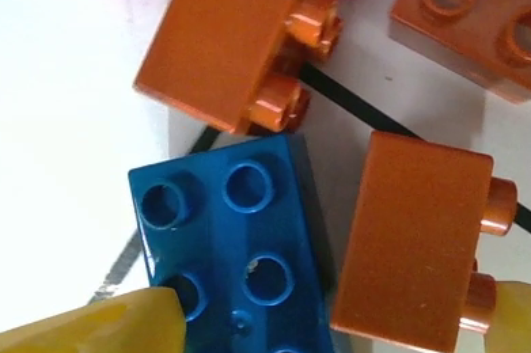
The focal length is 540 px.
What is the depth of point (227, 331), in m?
0.10
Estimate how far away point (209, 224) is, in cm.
9.8
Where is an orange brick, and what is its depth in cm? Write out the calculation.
Pixel: (412, 239)
Edges: (401, 344), (449, 148)
Size in pixels = sqrt((449 - 401)**2 + (344 - 148)**2) = 202 px
Real size ~ 3.1 cm
Distance from the camera = focal length * real size / size in pixels = 540 * 3.1 / 202 = 8.3 cm
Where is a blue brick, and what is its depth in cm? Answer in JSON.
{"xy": [242, 287], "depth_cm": 9.5}
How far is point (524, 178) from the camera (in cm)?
11.1
